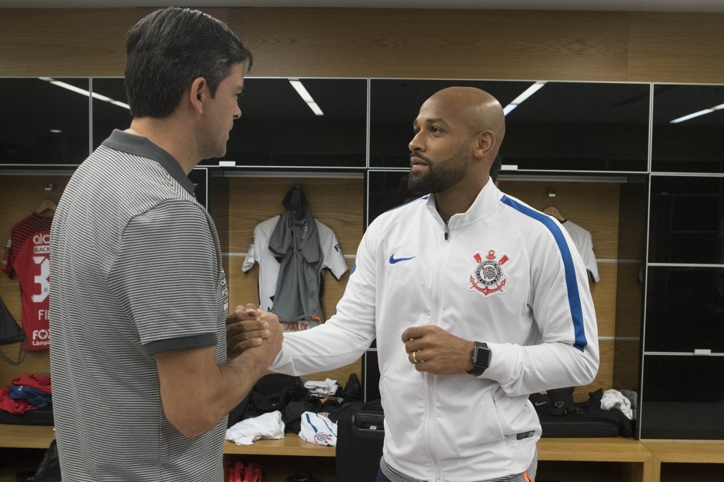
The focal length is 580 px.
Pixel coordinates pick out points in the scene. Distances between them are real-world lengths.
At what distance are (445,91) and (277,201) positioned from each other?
8.31 ft

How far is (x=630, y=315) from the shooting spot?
354 centimetres

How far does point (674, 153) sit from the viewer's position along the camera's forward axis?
3.31 metres

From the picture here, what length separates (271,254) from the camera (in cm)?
380

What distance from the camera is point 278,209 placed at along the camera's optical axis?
3945 millimetres

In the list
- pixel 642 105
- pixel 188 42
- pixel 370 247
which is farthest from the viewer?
pixel 642 105

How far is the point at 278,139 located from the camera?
3.42 meters

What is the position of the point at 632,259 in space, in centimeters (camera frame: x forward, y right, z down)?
(354, 164, 11)

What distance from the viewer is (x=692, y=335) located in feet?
10.9

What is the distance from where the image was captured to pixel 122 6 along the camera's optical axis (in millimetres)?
3770

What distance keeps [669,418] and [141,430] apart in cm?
332

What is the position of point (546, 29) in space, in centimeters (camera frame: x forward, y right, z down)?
(369, 117, -134)

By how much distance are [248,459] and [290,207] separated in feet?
5.27

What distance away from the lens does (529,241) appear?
1396 mm

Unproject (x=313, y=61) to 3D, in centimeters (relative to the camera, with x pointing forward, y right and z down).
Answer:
(374, -31, -115)

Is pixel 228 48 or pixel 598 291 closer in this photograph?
pixel 228 48

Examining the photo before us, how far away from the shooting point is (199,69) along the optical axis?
0.94 meters

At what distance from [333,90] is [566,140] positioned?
4.52 ft

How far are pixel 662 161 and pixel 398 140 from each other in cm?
150

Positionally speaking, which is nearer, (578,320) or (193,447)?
(193,447)

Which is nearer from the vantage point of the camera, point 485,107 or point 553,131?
point 485,107

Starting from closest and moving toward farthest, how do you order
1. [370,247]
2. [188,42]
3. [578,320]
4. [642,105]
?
[188,42] → [578,320] → [370,247] → [642,105]

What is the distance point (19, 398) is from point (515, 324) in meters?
3.30
